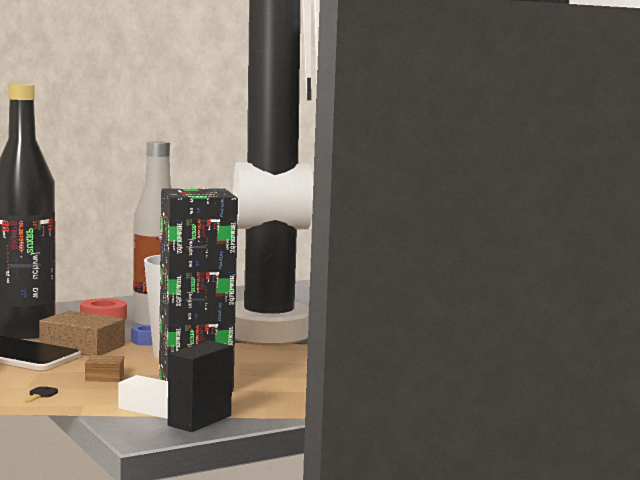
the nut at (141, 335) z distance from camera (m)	1.362
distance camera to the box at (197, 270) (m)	1.167
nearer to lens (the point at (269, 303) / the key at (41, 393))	key at (41, 393)
